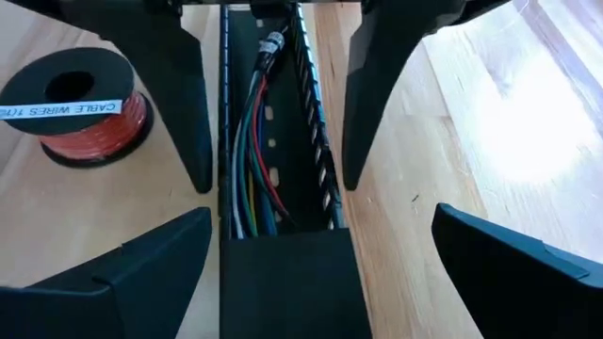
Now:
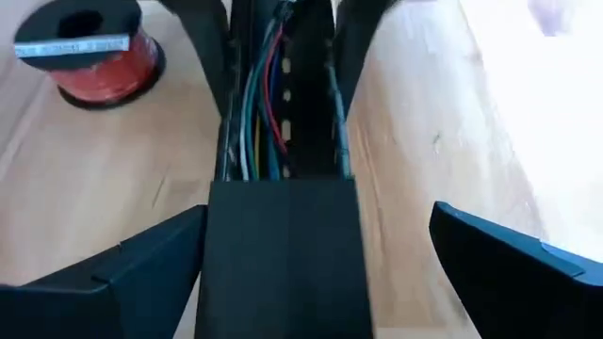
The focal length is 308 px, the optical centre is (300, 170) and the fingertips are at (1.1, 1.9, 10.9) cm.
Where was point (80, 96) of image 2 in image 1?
[66, 154]
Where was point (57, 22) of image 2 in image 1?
[46, 83]
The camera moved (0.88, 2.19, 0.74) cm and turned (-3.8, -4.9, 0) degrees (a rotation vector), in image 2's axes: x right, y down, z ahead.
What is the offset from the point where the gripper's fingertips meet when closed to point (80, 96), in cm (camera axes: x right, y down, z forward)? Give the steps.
Same point in image 1: (66, 154)
Lens distortion: small
With the camera's turn undone = (66, 154) rotated by (3.8, 4.9, 0) degrees = (104, 135)
Shift in y = 135 - 96 = 39 px
Pixels from centre = 135 - 170 = -35 px
Depth = (focal length * move down - pixels from centre * move ahead) / shift = (308 * 2.19 - (-35) * 0.74) / 39 = (674.52 - (-25.9)) / 39 = 700.42 / 39 = 18.0 cm
Right of the camera ~ -13.1 cm
Down from the camera ~ -4.4 cm
Offset = (right, down, depth) - fingertips = (-13.1, -4.4, 18.0) - (1.1, 1.9, 10.9) = (-14.2, -6.3, 7.1) cm
Between the fingers? no
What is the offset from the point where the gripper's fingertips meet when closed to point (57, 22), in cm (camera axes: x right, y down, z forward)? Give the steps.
Same point in image 1: (46, 83)
Lens distortion: small
With the camera's turn undone = (46, 83) rotated by (3.8, 4.9, 0) degrees = (83, 67)
Shift in y = 67 - 22 = 45 px
Pixels from centre = 67 - 170 = -103 px
Depth = (focal length * move down - pixels from centre * move ahead) / shift = (308 * 2.19 - (-103) * 0.74) / 45 = (674.52 - (-76.22)) / 45 = 750.74 / 45 = 16.7 cm
Right of the camera ~ -13.4 cm
Down from the camera ~ -8.1 cm
Offset = (right, down, depth) - fingertips = (-13.4, -8.1, 16.7) - (1.1, 1.9, 10.9) = (-14.5, -10.0, 5.8) cm
Between the fingers? no
